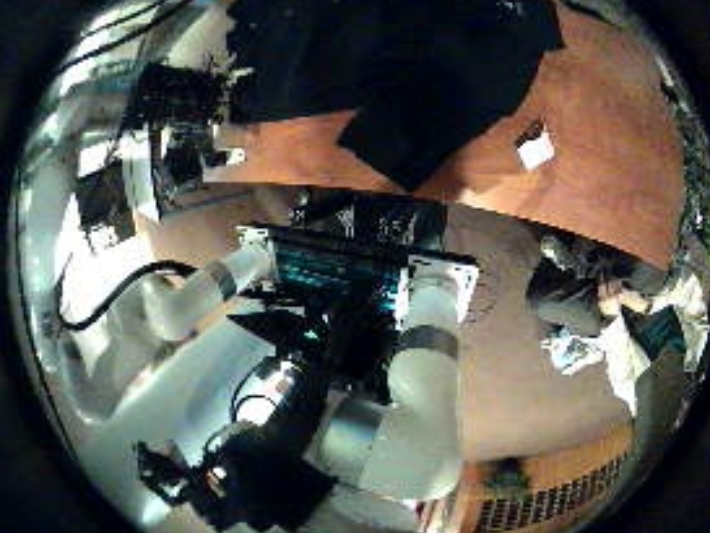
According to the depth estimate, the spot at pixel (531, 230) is 0.75 m from the camera.
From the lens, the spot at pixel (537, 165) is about 0.17 m away.
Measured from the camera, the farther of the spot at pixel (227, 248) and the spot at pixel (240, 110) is the spot at pixel (227, 248).
